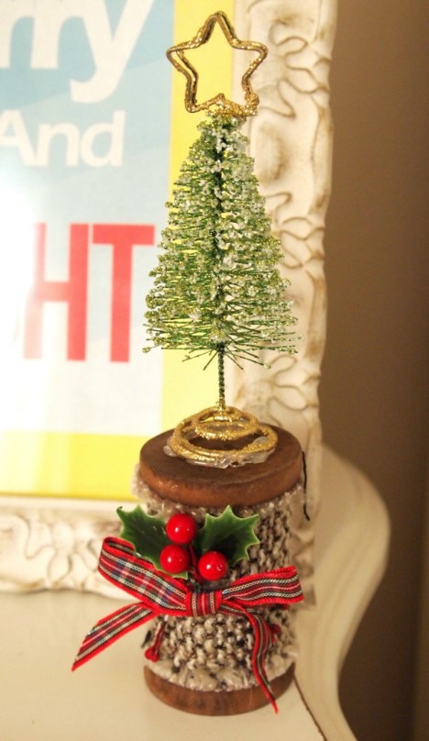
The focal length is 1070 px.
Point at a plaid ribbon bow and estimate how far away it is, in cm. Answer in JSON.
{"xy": [186, 602], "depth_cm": 30.4}
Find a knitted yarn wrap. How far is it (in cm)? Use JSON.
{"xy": [225, 634], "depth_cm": 31.2}
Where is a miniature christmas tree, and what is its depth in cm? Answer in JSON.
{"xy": [218, 262], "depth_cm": 31.0}
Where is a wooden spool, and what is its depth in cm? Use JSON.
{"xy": [219, 496], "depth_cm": 30.2}
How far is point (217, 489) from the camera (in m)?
0.30
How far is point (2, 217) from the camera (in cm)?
38.5
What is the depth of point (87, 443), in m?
0.39
